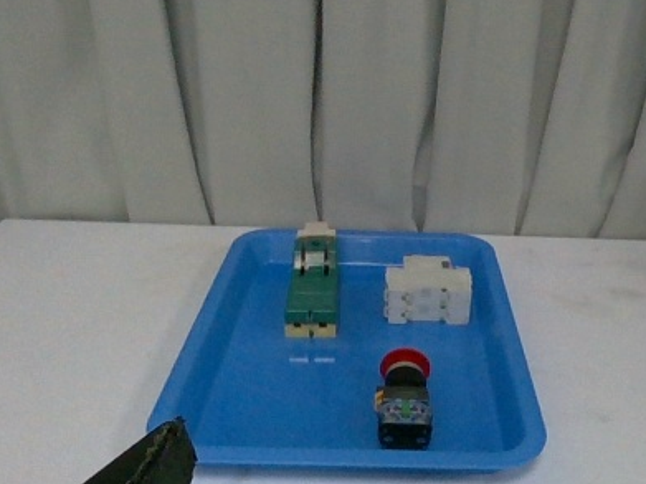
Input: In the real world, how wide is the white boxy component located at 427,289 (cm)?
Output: The white boxy component located at 427,289: about 7.5 cm.
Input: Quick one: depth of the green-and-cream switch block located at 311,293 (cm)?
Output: 58.1 cm or so.
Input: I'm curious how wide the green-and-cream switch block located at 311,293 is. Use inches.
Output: That'd be about 1.6 in.
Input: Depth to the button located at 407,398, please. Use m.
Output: About 0.456 m from the camera.
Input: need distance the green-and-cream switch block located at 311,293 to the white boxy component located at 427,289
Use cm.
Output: Around 10.1 cm, point to point.
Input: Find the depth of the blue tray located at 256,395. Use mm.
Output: 503 mm, roughly.
